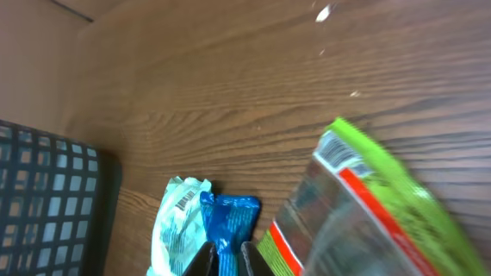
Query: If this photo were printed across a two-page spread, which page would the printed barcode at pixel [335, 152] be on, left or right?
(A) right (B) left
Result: (A)
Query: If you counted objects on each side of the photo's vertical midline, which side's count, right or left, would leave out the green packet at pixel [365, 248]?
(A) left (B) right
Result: (A)
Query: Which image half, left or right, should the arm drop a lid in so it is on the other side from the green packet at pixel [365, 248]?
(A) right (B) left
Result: (B)
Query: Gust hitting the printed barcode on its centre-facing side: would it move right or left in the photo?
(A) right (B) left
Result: (A)
